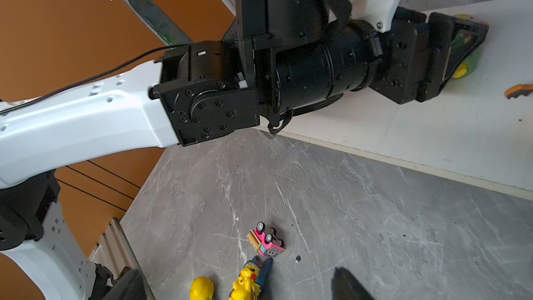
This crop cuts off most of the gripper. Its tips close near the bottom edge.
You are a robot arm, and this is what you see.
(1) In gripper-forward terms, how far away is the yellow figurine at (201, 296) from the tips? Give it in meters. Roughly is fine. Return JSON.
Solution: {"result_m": 0.20}
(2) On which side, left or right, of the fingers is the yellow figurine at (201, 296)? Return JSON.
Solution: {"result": "left"}
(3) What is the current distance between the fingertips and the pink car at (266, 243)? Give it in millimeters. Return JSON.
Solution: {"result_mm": 309}
